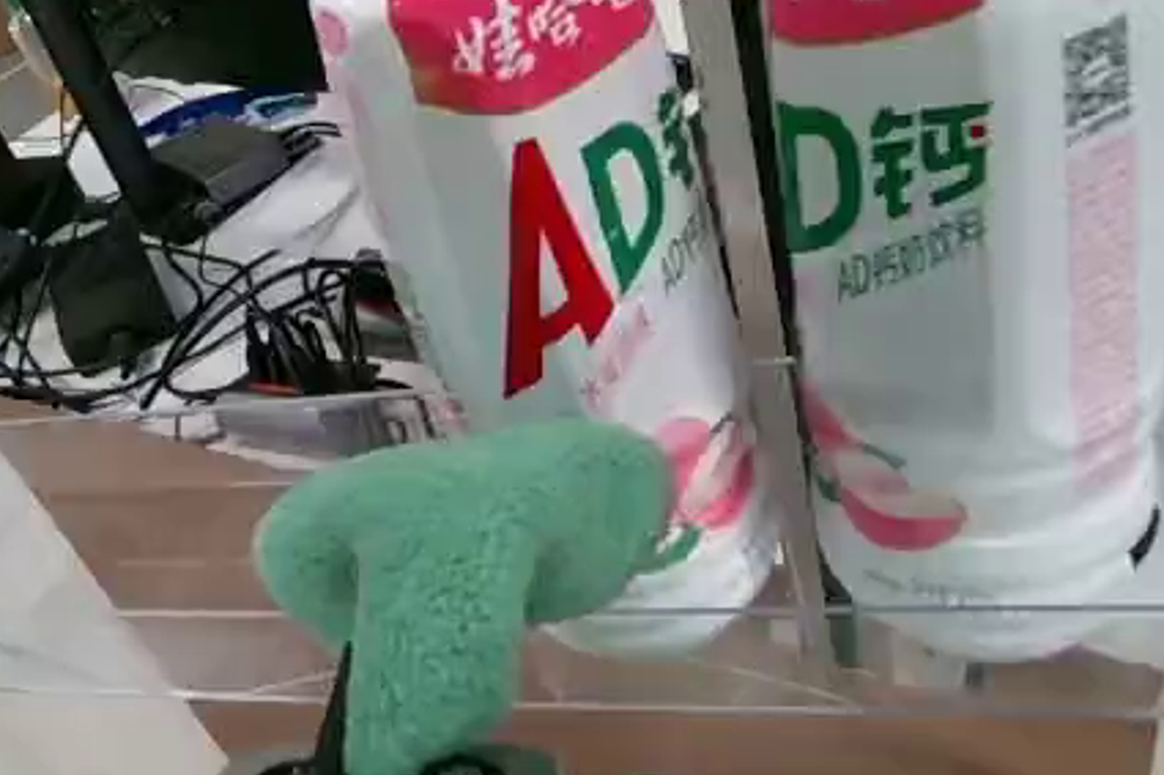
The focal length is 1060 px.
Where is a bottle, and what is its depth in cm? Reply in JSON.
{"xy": [488, 36], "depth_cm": 15.4}
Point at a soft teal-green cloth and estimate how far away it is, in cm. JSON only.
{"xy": [423, 557], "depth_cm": 13.6}
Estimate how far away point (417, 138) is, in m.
0.165
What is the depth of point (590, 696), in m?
0.232
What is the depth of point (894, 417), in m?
0.179
